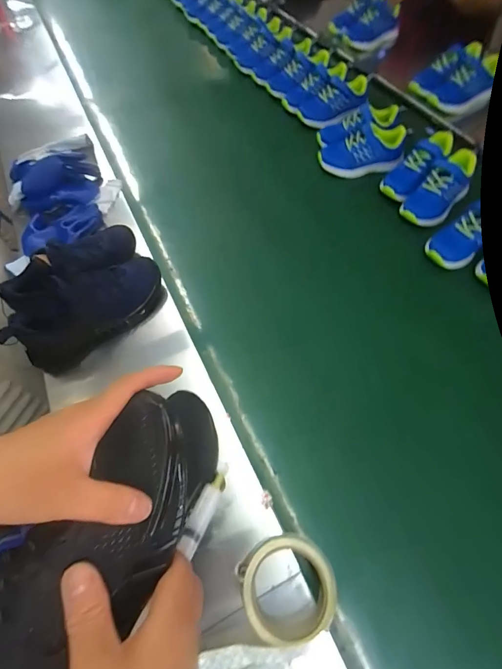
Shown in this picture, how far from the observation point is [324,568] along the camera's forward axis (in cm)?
37.3

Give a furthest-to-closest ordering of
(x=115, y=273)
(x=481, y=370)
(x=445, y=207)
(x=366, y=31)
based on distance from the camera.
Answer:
1. (x=366, y=31)
2. (x=445, y=207)
3. (x=481, y=370)
4. (x=115, y=273)

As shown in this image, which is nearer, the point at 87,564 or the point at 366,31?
the point at 87,564

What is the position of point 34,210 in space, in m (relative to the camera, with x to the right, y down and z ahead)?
(-0.462, -0.264, 0.721)

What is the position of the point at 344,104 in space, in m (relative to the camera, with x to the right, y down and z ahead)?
(0.234, -0.577, 0.847)

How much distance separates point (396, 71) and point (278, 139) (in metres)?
0.655

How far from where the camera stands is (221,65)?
111.1 centimetres

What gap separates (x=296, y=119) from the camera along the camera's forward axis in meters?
0.887

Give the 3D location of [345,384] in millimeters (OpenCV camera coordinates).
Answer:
(222, 117, 797)

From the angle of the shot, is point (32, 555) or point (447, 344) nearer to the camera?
point (32, 555)

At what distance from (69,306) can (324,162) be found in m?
0.619

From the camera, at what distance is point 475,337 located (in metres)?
0.629

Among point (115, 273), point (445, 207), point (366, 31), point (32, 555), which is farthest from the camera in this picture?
point (366, 31)

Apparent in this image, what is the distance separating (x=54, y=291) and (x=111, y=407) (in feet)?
1.285

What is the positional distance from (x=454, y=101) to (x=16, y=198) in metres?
1.051

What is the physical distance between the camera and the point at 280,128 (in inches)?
35.38

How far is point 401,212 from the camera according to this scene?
0.692m

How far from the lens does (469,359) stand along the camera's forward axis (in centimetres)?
63.0

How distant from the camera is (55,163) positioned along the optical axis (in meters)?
0.731

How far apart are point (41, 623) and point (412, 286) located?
0.729 m

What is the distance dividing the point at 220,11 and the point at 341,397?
1308 mm

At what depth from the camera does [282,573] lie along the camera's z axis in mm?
410

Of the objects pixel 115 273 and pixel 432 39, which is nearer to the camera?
pixel 115 273
